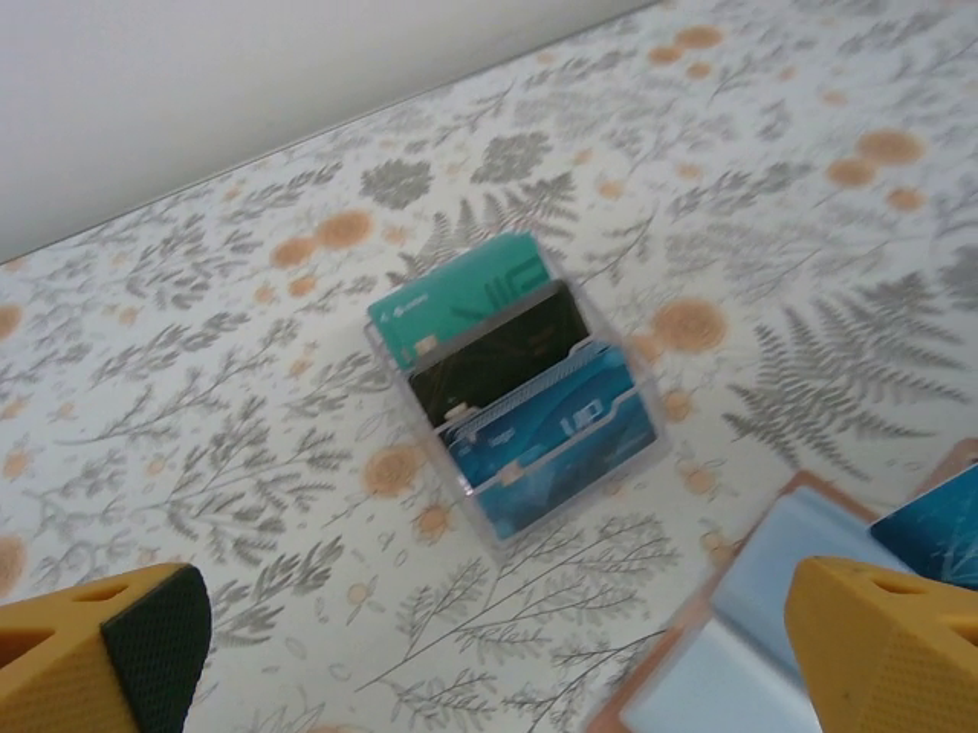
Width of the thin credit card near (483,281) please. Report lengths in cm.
3.4 cm.
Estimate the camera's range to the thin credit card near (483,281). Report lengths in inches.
12.0 in.
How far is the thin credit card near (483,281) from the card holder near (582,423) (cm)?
8.6 cm.
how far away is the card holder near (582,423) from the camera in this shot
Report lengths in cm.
28.5 cm.
